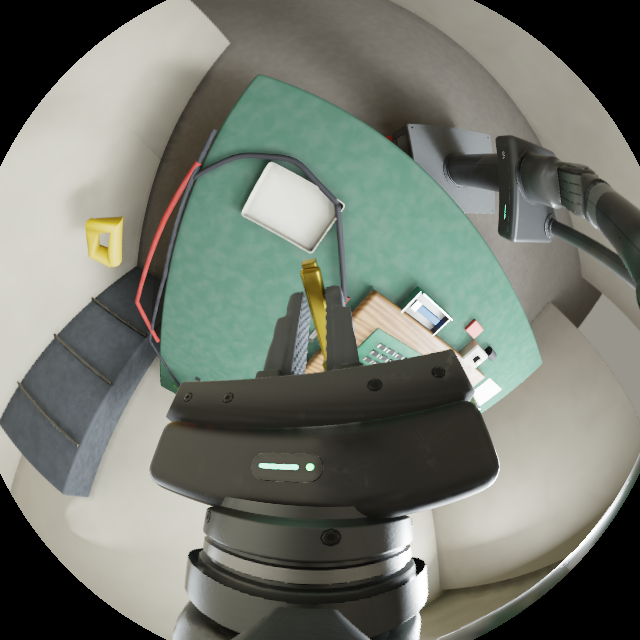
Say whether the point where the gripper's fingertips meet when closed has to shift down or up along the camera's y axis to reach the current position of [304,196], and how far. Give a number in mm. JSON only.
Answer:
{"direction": "up", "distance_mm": 298}

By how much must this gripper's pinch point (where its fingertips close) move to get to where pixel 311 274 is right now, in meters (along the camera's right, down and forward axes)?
(-0.004, -0.016, -0.016)

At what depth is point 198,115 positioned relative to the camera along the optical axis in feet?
2.367

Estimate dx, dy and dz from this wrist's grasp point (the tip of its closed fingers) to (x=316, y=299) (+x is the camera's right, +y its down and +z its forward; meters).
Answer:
(-0.001, 0.000, -0.005)

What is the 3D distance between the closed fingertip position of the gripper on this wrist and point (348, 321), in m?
0.050

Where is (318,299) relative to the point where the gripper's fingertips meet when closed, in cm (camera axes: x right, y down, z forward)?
(0.1, 0.0, -0.5)

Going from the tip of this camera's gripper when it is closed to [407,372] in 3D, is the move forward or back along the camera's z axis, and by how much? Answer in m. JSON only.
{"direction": "back", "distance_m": 0.092}

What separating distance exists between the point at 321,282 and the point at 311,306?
20 mm

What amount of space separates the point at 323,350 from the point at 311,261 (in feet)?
0.248

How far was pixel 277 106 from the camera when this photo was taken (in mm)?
329

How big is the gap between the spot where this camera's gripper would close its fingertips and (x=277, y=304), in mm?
540

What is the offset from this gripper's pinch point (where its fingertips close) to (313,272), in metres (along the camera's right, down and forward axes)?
(-0.003, -0.017, -0.017)

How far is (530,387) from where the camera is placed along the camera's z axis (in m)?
1.347

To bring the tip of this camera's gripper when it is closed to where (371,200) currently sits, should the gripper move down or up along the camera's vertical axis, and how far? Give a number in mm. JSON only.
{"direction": "up", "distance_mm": 294}

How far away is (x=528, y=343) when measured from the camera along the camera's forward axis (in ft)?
2.573

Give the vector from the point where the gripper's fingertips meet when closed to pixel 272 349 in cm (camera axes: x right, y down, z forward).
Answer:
(-2.2, 2.9, -5.0)

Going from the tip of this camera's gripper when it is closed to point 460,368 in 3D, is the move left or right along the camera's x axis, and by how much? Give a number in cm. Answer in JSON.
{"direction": "right", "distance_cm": 4.6}

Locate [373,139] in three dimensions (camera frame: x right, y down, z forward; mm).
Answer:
(132, -444, 383)

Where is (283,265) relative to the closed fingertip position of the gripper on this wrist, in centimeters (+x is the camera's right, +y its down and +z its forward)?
(-10.3, -14.3, 44.3)
